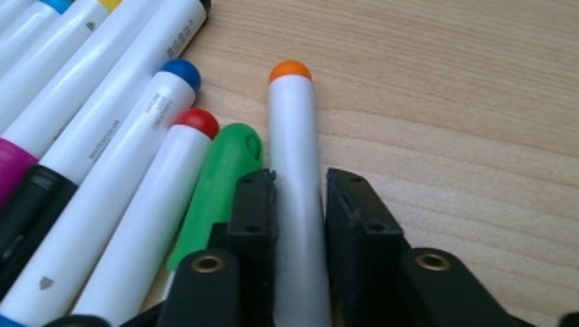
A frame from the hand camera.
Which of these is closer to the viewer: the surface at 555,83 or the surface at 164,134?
the surface at 164,134
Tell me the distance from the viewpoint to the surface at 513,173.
~4.9 inches
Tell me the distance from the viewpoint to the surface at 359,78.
~5.6 inches
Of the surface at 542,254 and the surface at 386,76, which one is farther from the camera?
the surface at 386,76
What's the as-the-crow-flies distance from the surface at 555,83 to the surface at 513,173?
~1.7 inches
